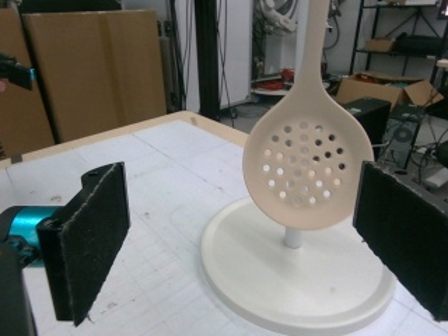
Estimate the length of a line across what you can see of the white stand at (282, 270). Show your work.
Actual span ~ 18.4 cm
Edge pixels: (202, 251), (390, 296)
Apparent span = sqrt((390 - 202)**2 + (296 - 251)**2) = 193 px
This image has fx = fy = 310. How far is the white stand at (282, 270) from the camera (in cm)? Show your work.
Depth = focal length * actual span / apparent span = 310 * 18.4 / 193 = 29.6 cm
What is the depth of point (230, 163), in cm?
54.6
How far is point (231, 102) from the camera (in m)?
2.778
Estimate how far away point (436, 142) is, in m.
2.014
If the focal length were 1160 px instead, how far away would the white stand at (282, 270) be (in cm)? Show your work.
Depth = focal length * actual span / apparent span = 1160 * 18.4 / 193 = 110.6 cm
